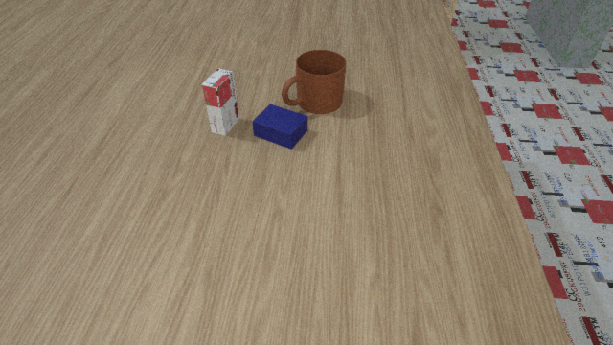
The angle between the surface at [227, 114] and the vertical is 0°.
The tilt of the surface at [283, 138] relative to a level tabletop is 90°.
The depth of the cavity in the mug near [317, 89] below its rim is 0.070 m.
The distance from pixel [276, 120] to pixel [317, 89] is 0.084 m.
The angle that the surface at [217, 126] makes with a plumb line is 0°.
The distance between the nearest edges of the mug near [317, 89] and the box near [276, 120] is 0.015 m.
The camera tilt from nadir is 46°.
